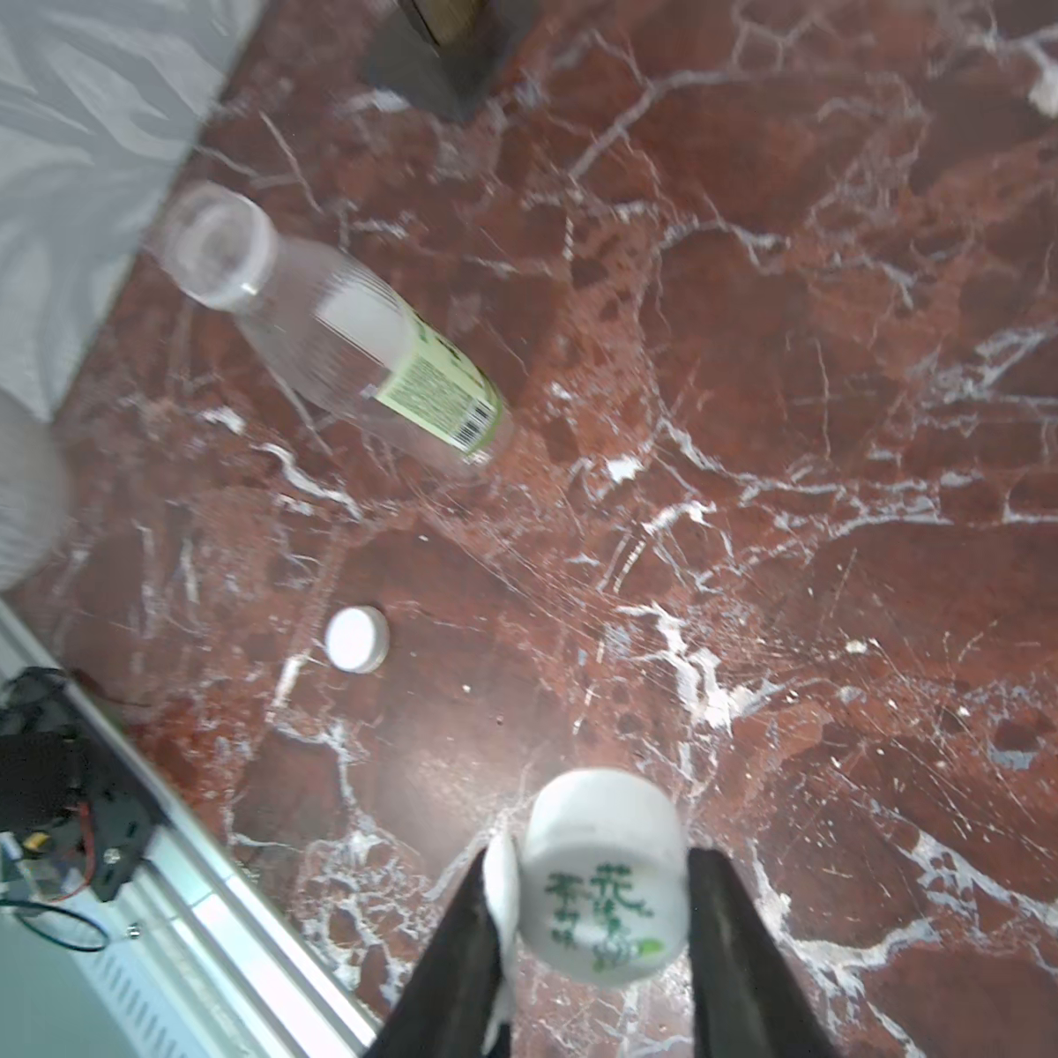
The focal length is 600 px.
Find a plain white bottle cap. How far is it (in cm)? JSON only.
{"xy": [354, 641], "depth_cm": 38.6}
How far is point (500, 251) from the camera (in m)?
0.419
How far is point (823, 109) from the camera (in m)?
0.357
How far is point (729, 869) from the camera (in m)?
0.086
